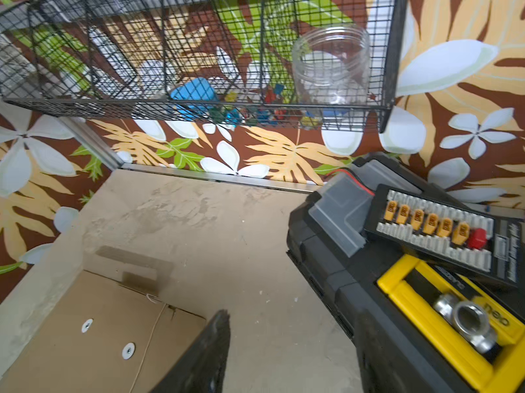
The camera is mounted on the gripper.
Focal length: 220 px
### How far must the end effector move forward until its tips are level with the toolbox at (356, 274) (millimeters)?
123

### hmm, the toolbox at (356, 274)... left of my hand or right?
right

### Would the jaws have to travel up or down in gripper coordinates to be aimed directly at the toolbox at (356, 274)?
down

